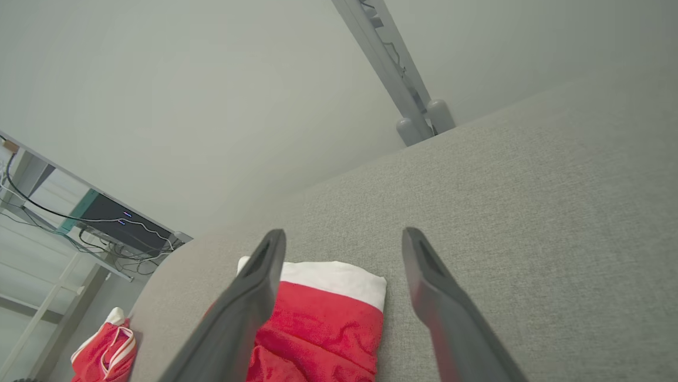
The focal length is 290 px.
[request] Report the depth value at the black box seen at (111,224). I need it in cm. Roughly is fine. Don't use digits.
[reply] One hundred thirty-eight centimetres
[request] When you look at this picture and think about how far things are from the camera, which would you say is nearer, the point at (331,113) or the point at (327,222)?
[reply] The point at (327,222)
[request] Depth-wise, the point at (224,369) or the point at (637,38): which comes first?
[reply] The point at (224,369)
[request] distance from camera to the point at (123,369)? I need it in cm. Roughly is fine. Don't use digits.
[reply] Forty centimetres
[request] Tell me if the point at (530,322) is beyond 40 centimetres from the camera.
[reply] No
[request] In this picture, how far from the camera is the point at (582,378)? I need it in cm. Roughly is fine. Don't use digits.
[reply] Thirteen centimetres
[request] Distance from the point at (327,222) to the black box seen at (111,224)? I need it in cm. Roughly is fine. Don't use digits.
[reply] One hundred fifty-two centimetres
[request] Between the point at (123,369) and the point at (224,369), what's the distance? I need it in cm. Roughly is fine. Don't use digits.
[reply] Fifty-one centimetres
